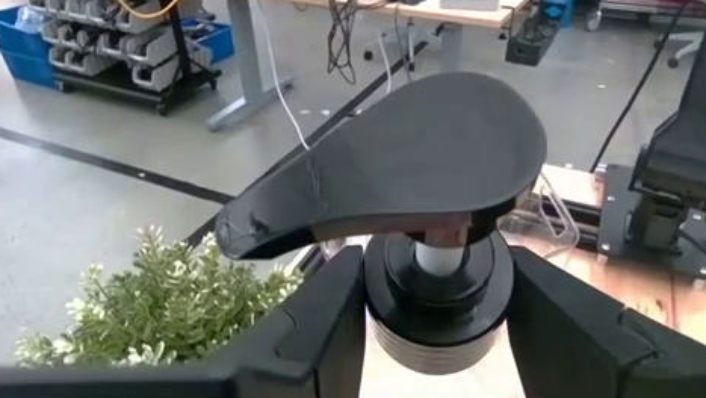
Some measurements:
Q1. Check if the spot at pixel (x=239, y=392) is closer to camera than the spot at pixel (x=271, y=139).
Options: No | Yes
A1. Yes

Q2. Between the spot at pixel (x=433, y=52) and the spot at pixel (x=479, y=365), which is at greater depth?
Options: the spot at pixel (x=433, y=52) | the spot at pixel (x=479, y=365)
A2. the spot at pixel (x=433, y=52)

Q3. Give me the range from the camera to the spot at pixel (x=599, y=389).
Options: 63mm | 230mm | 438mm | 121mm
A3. 63mm

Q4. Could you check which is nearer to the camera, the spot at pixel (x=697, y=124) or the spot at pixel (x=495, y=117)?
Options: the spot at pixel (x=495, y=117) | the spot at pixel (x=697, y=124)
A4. the spot at pixel (x=495, y=117)

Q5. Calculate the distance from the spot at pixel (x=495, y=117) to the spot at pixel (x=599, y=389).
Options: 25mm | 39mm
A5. 39mm

